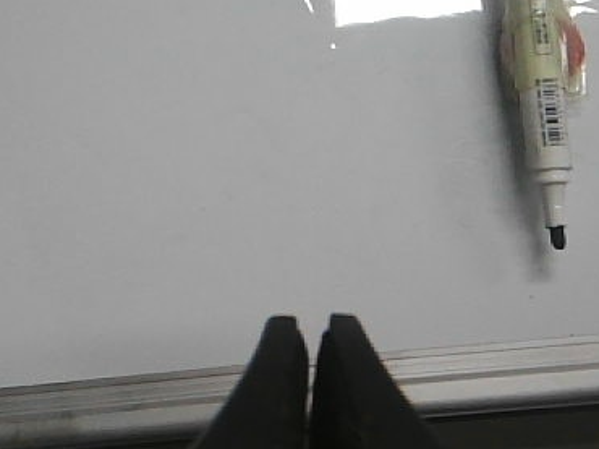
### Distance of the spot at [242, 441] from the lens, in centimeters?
8.2

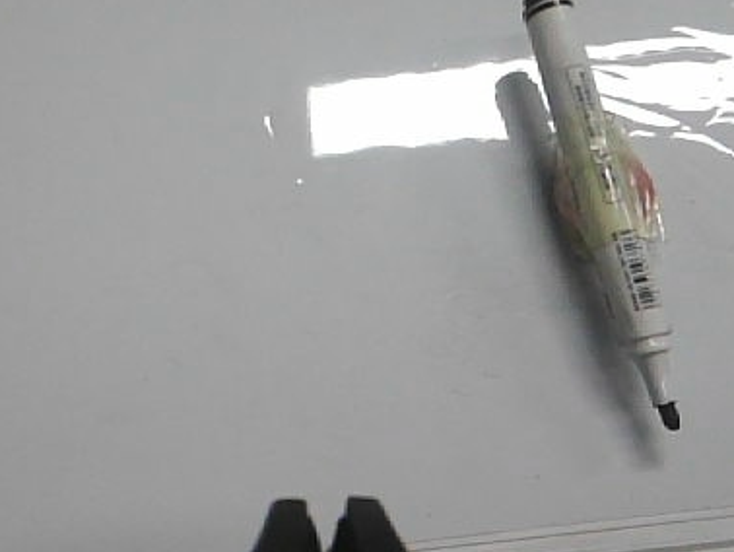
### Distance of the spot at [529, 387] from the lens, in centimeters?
29.0

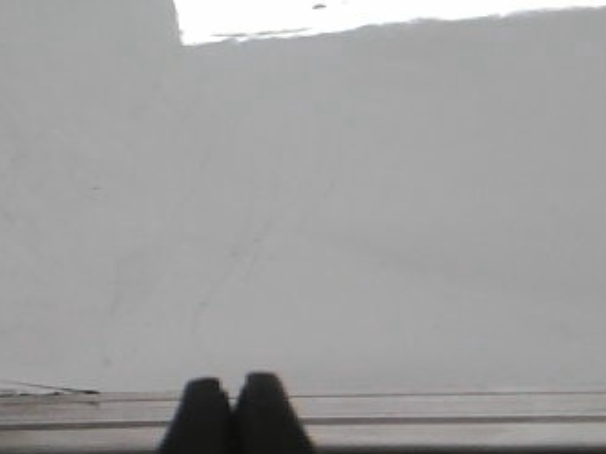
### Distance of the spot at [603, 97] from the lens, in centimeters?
29.2

